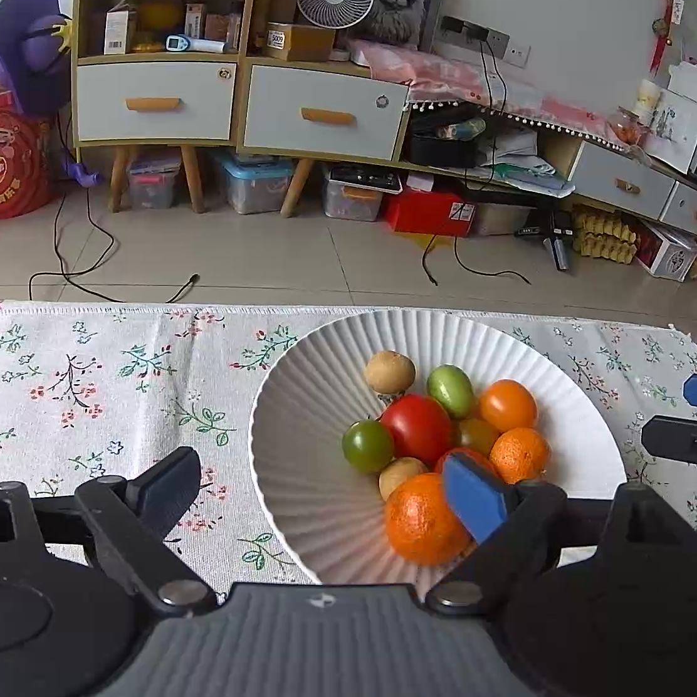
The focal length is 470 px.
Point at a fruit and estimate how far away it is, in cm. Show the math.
Pixel: (418, 422)
Edges: (395, 451), (441, 407)
Size in pixels = √((441 - 395)² + (451 - 407)²) = 64 px
True size ≈ 3.4 cm
Depth = focal length × true size / size in pixels = 470 × 3.4 / 64 = 25.0 cm
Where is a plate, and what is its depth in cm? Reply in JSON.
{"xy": [575, 403], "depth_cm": 25.7}
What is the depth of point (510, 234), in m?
1.293
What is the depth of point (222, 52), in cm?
83.3
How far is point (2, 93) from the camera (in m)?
0.776
